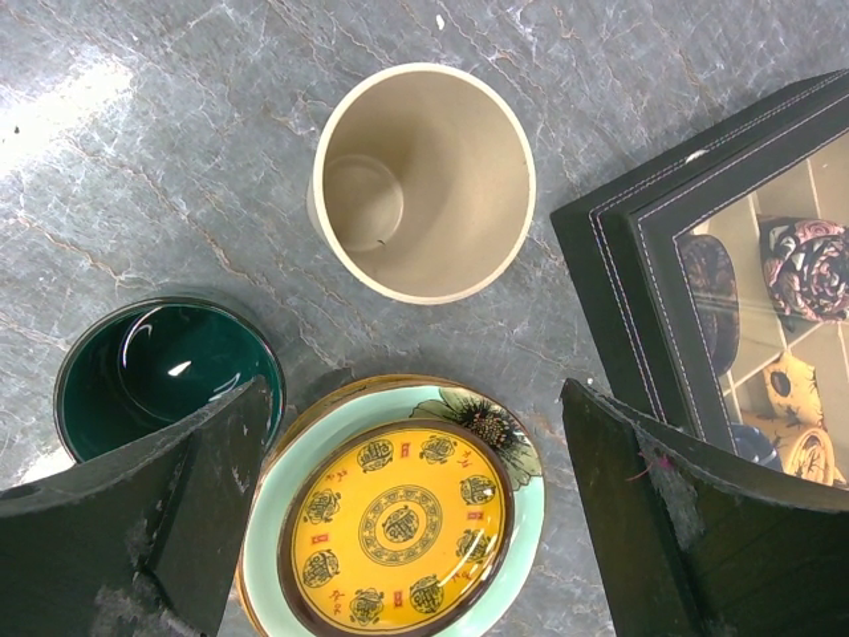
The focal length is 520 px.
Looking at the dark-framed box @ (709,258) and the dark green mug @ (166,354), the one closer to the robot's fingers is the dark green mug.
Relative to the end effector, the pale green plate @ (369,404) falls on the left.
Compared with the fingertips, the beige cup @ (422,185) sits off to the side by 0.3 cm to the right.
The along-axis distance from the fingertips to the pale green plate @ (369,404) works out to 7.5 cm.
